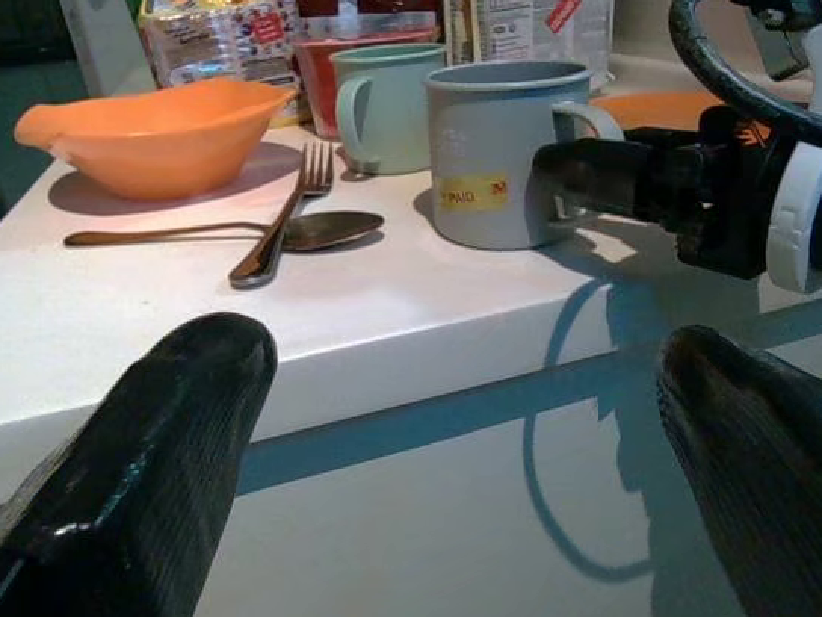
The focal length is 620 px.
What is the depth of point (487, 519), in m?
0.336
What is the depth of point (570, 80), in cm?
26.7
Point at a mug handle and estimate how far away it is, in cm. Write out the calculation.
Pixel: (349, 91)
Edge pixels: (353, 78), (356, 162)
Apparent span = √((356 − 353)² + (162 − 78)²) = 84 px
Real span ≈ 5.6 cm
Distance from the camera = focal length × real span / apparent span = 620 × 5.6 / 84 = 41.3 cm
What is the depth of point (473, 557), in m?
0.347
